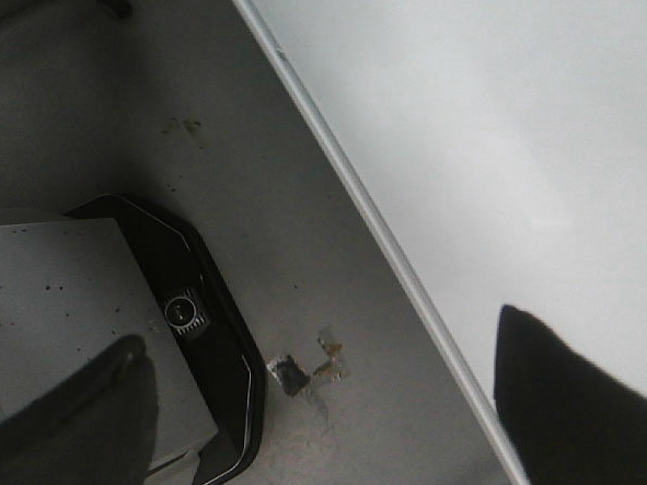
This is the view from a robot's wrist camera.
[request] Camera distance of the spot at pixel (161, 185)? No need to be exact. Reply in plain English.
[reply] In camera coordinates, the spot at pixel (161, 185) has a depth of 42 inches.
[request] depth of the spot at pixel (227, 110)
No need to be exact. Reply in plain English.
[reply] Looking through the camera, the spot at pixel (227, 110) is about 43 inches away.
[request] The spot at pixel (227, 110) from the spot at pixel (565, 240), distance? No need to be exact. Reply in plain English.
[reply] The straight-line distance between the spot at pixel (227, 110) and the spot at pixel (565, 240) is 36 inches.
[request] What depth would a depth sensor at the camera report for the spot at pixel (424, 451)? No need to be exact. Reply in plain English.
[reply] The estimated depth of the spot at pixel (424, 451) from the camera is 40 inches.
[request] Which is at a greater distance from the camera, the spot at pixel (565, 240) or the spot at pixel (218, 250)? Reply in plain English.
[reply] Ranking the spot at pixel (565, 240) and the spot at pixel (218, 250) by depth, the farther comes out as the spot at pixel (218, 250).
[request] Depth estimate for the spot at pixel (567, 223), please. No need to be exact. Reply in plain English.
[reply] From the viewpoint of this photo, the spot at pixel (567, 223) is 12 inches away.
[request] Calculate the distance from the spot at pixel (161, 185) to the spot at pixel (424, 451). No need to be exact. Reply in plain English.
[reply] The spot at pixel (161, 185) and the spot at pixel (424, 451) are 28 inches apart.
